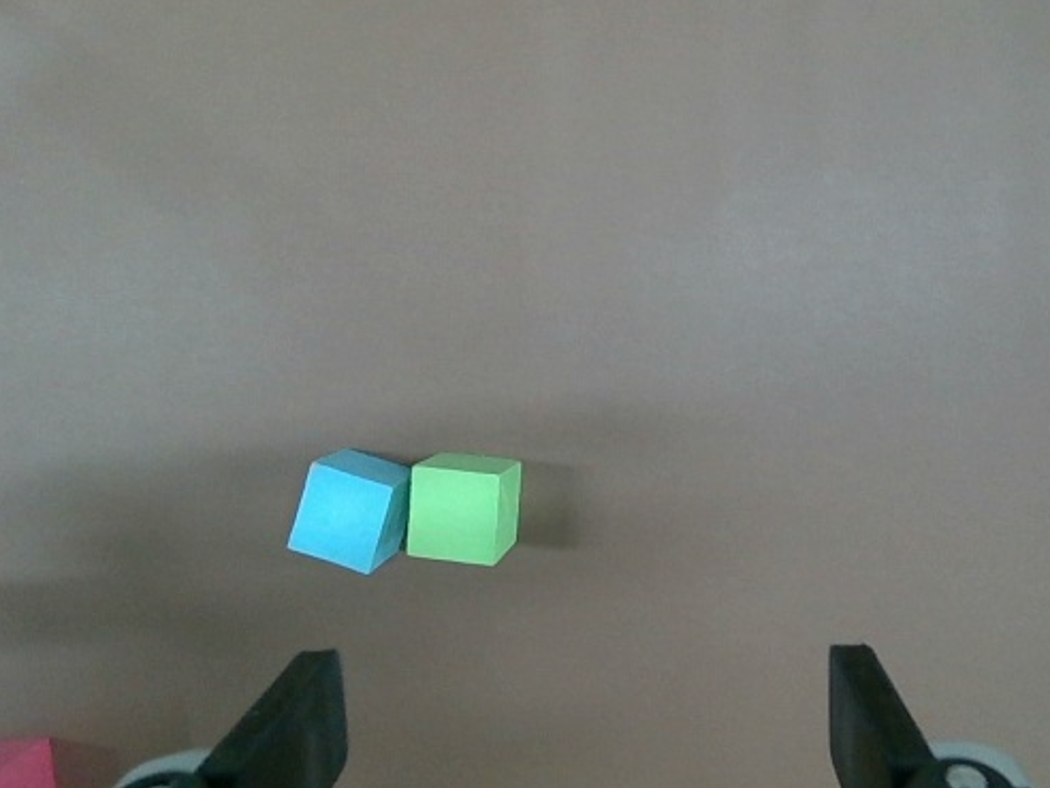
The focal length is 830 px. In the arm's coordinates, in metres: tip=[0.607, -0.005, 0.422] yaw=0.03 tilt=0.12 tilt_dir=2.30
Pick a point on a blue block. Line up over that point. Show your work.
Blue block: at (355, 498)
Going straight down, the gripper lands at: (669, 428)
Offset right in the picture ≈ -0.204 m
Offset up in the picture ≈ -0.038 m
Picture right, in the arm's axes = (cos(yaw), sin(yaw)) = (cos(0.03), sin(0.03)) = (1.000, 0.030)
Picture up, in the arm's axes = (-sin(yaw), cos(yaw)) = (-0.030, 1.000)
Move = offset right × picture right + offset up × picture up = -0.204 × (1.000, 0.030) + (-0.038) × (-0.030, 1.000) = (-0.203, -0.044) m
New position = tip + move = (0.607, -0.005) + (-0.203, -0.044) = (0.404, -0.049) m
Distance to move = √((-0.203)² + (-0.044)²) = 0.208 m
Lined up before the move (within 0.02 m)? 0.208 ≥ 0.02, so no
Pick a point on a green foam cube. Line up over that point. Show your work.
Green foam cube: at (464, 494)
Going straight down, the gripper lands at: (669, 428)
Offset right in the picture ≈ -0.131 m
Offset up in the picture ≈ -0.035 m
Picture right, in the arm's axes = (cos(yaw), sin(yaw)) = (cos(0.03), sin(0.03)) = (1.000, 0.030)
Picture up, in the arm's axes = (-sin(yaw), cos(yaw)) = (-0.030, 1.000)
Move = offset right × picture right + offset up × picture up = -0.131 × (1.000, 0.030) + (-0.035) × (-0.030, 1.000) = (-0.130, -0.039) m
New position = tip + move = (0.607, -0.005) + (-0.130, -0.039) = (0.477, -0.044) m
Distance to move = √((-0.130)² + (-0.039)²) = 0.136 m
Lined up before the move (within 0.02 m)? 0.136 ≥ 0.02, so no
